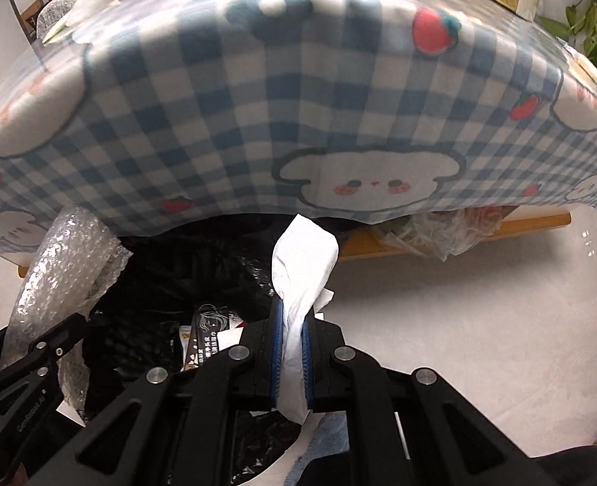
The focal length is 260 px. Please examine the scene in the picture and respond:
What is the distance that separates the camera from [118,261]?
15.7 centimetres

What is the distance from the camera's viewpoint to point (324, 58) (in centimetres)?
7.9

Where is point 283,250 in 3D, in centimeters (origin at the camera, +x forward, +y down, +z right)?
(12.9, 0.4, -0.8)

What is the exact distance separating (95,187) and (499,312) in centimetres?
71.3

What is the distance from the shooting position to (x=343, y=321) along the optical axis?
1.551 ft

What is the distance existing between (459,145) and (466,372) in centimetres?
52.0

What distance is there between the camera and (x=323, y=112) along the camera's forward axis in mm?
107

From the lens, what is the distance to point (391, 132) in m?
0.117

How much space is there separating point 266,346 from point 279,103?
0.097 m

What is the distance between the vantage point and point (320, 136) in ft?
0.405

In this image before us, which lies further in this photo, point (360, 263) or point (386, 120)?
point (360, 263)

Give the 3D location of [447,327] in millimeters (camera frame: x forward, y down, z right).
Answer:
(460, 176, 309)

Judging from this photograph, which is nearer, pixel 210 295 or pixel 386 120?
pixel 386 120

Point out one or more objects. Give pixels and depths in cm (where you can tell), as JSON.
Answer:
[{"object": "black-bag bin", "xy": [147, 293], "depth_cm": 31.2}, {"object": "clear bag", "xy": [436, 233]}, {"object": "bubble wrap", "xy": [62, 267]}, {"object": "crumpled white tissue", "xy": [304, 255], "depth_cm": 12.6}, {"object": "floor", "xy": [457, 301], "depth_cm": 47.7}]

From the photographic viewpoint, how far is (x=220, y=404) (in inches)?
2.12

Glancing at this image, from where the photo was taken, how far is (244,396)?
6.3 centimetres

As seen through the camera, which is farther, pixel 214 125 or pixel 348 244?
pixel 348 244

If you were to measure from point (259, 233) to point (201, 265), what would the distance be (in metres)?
0.077
